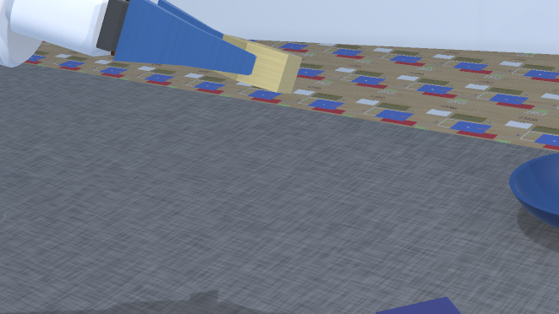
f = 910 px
(1) What distance separates the nut @ (266, 66) from the camera? A rough figure will do. Tell me briefly.
Solution: 39 cm, roughly.
(2) What's the range from the camera to point (141, 217)? A rough figure will do. Tell me briefly.
Solution: Close to 57 cm.
(3) What's the distance from my viewpoint to point (195, 96)? A rough figure will do. Tell me briefly.
Solution: Maybe 78 cm.
(4) Looking at this photo, what's the depth of point (463, 309)? A rough figure will do. Tell me briefly.
Solution: Looks like 45 cm.
(5) Point (195, 21) is it farther from camera than point (257, 249)? Return a boolean.
Solution: False
(6) I want to know how far point (288, 203) is from the camera. A rough figure will do. Tell me briefly.
Solution: Estimated at 57 cm.
